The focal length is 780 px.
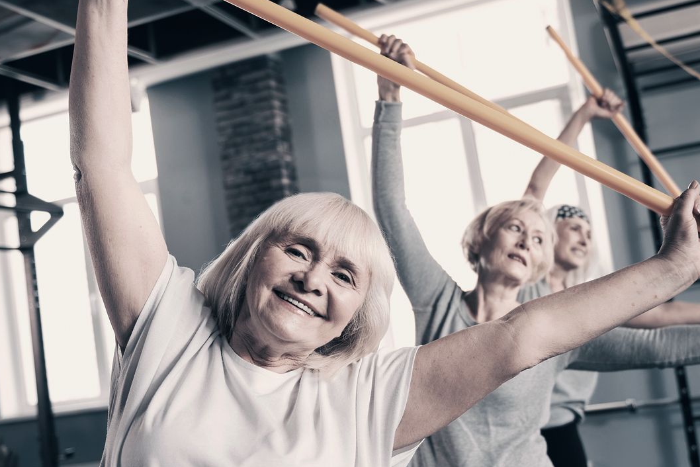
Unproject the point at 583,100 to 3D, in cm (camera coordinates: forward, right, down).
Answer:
(451, 137, -78)

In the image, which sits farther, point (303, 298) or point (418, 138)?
point (418, 138)

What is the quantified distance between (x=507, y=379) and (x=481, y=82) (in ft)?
13.5

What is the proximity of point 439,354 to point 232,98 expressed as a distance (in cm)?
442

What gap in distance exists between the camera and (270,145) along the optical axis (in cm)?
503

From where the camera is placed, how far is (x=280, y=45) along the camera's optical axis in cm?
510

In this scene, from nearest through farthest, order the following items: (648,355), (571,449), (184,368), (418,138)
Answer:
(184,368) < (648,355) < (571,449) < (418,138)

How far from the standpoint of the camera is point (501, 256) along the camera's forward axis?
1.84 metres

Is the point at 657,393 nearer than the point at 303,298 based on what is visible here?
No

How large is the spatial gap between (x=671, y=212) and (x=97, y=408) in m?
5.03

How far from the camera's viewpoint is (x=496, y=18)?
15.9 ft

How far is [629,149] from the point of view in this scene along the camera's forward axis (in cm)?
426

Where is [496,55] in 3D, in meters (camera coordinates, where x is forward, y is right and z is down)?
(4.83, 0.91, -1.10)

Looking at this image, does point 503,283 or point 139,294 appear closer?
point 139,294

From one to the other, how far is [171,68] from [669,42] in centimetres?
319

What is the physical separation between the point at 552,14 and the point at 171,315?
4.12 metres

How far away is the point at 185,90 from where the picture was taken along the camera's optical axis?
549 cm

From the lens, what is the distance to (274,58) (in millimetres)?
5152

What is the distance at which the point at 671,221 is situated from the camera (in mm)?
1009

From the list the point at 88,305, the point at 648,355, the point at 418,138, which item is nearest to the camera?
the point at 648,355

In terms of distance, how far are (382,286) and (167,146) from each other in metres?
4.57

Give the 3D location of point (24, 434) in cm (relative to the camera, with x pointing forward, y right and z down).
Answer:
(571, -231, 144)

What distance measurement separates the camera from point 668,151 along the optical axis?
4.06 m
